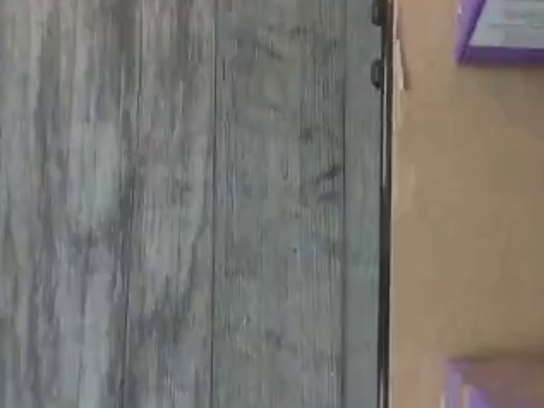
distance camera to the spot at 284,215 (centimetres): 37.6
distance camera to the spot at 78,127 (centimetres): 38.5
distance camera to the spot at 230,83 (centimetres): 38.2
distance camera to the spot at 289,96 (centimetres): 38.0
